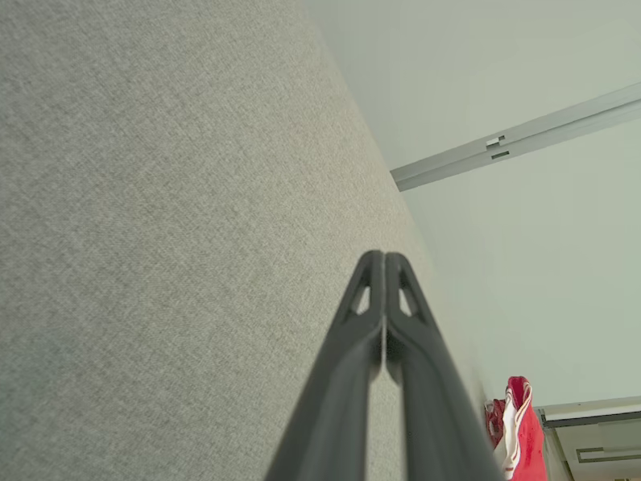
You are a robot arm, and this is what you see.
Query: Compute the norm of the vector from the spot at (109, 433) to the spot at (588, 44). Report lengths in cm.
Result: around 76.0 centimetres
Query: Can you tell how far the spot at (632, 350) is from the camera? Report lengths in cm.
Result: around 92.5 centimetres
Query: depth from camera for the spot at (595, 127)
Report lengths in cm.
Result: around 64.5 centimetres
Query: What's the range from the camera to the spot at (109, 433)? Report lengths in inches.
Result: around 5.6 inches
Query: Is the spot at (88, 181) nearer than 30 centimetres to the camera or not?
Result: yes
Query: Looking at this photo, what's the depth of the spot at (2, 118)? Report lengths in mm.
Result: around 132 millimetres
